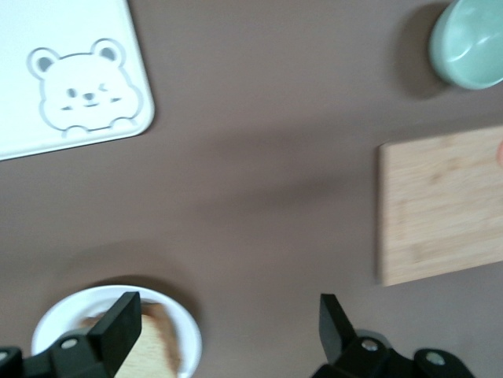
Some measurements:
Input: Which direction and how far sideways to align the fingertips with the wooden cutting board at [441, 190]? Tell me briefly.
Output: Just about 305 mm to the right.
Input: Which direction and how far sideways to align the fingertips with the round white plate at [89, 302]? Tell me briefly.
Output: Just about 213 mm to the left.
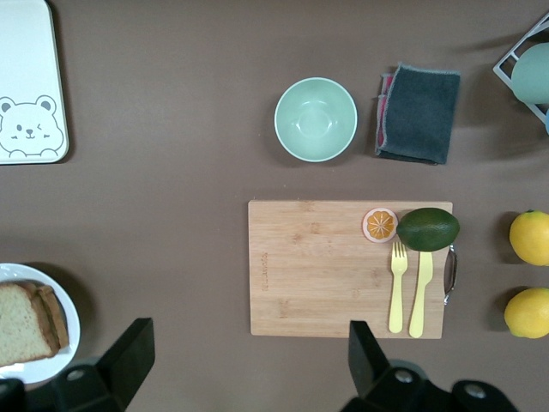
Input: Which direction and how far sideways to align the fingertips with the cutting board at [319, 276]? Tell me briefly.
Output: Just about 87 mm to the right.
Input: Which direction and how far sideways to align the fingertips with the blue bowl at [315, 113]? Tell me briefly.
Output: Just about 75 mm to the right.
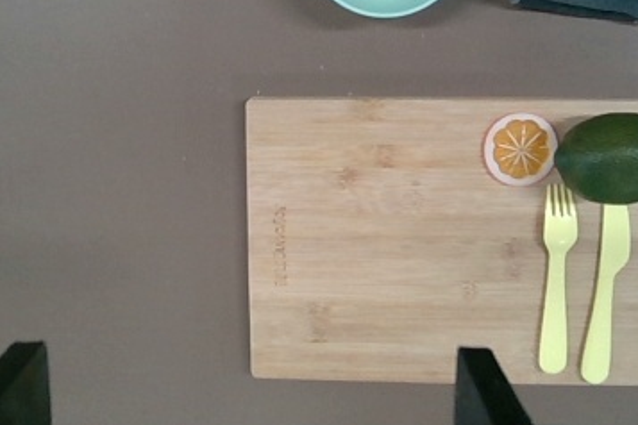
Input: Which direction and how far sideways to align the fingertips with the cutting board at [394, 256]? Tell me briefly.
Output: Just about 87 mm to the right.
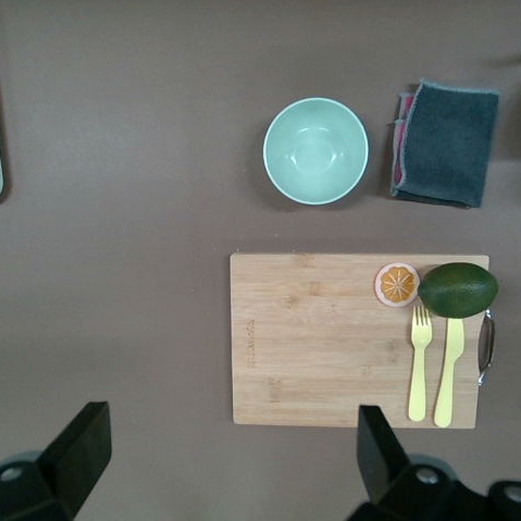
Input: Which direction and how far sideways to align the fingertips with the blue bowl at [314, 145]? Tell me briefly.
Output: Just about 76 mm to the right.
